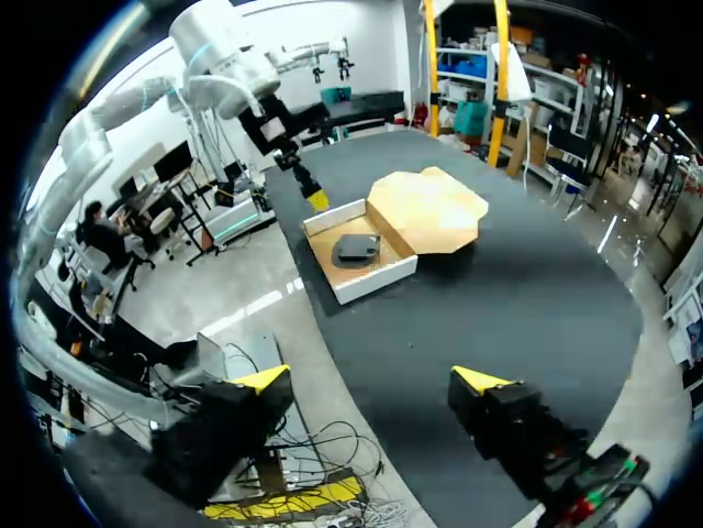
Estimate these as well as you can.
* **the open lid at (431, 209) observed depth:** 418 mm.
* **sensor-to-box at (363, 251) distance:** 410 mm.
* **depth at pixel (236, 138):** 2201 mm.
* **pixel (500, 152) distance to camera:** 2253 mm.
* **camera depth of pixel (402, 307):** 359 mm.
